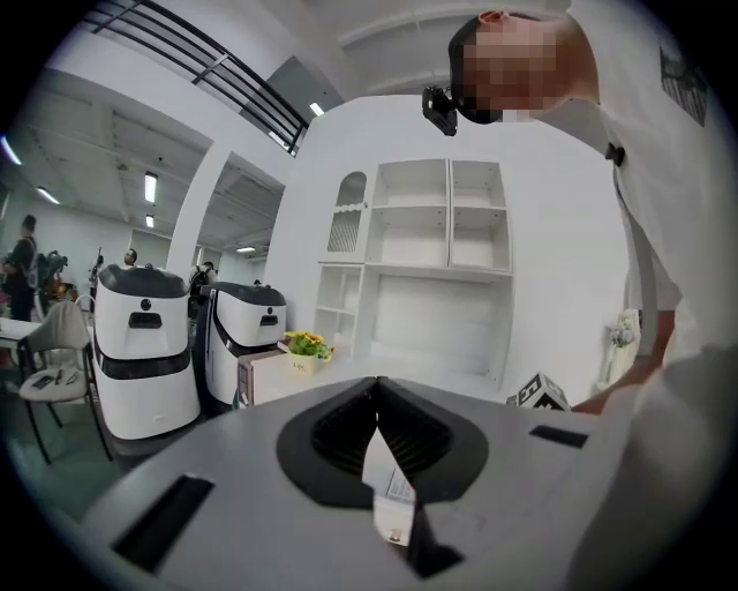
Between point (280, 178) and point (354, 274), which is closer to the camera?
point (354, 274)

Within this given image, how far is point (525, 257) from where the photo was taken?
2.687 ft

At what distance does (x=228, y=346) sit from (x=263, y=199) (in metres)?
2.614

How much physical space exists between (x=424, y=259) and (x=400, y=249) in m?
0.167

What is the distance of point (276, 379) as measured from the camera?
57.1 cm

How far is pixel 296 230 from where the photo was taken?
162.3cm

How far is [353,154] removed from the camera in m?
1.434

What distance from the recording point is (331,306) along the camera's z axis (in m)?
1.099

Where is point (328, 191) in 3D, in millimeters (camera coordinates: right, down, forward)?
(-443, -982, 1501)

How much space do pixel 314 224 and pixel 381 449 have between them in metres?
1.668

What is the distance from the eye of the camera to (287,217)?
5.675ft

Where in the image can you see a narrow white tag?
(385,495)

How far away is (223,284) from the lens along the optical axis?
3.417 feet

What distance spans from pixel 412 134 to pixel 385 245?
1.102 metres

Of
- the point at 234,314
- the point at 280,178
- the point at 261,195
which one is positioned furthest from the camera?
the point at 261,195

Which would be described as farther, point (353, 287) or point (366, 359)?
point (353, 287)

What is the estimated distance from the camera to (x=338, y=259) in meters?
0.928

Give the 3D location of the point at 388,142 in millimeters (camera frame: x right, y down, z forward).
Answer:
(123, -1365, 1283)
